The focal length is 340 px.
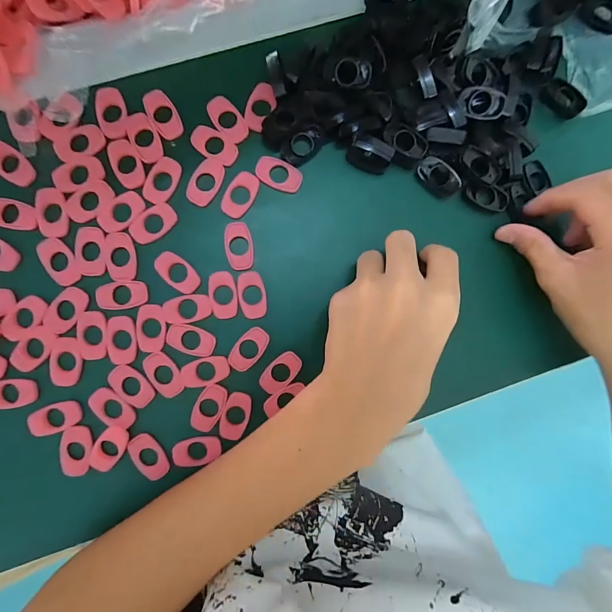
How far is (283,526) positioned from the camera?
0.24 metres

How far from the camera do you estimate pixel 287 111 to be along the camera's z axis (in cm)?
22.4

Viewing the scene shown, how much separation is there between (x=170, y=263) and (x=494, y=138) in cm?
23.6

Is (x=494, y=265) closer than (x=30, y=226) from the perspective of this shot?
No

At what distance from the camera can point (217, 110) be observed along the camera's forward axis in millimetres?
231

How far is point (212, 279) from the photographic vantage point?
0.762 feet

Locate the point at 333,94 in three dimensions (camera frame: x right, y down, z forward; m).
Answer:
(0.019, -0.145, 0.231)

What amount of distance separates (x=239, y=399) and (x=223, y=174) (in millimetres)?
156

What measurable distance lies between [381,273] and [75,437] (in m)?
0.23

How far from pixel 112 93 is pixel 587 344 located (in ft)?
1.15

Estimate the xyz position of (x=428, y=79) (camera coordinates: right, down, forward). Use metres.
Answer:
(0.083, -0.154, 0.229)

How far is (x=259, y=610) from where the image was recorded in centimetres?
18.2

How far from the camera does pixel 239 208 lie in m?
0.23

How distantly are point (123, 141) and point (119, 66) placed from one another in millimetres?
44

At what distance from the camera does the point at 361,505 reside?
0.27m

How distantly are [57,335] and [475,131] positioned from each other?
1.028 ft

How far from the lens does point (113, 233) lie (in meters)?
0.23

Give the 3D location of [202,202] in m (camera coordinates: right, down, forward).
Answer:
(-0.071, -0.070, 0.231)

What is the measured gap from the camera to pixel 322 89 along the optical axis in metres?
0.23

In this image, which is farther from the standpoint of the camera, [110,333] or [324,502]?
[324,502]

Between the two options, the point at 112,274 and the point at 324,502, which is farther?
the point at 324,502
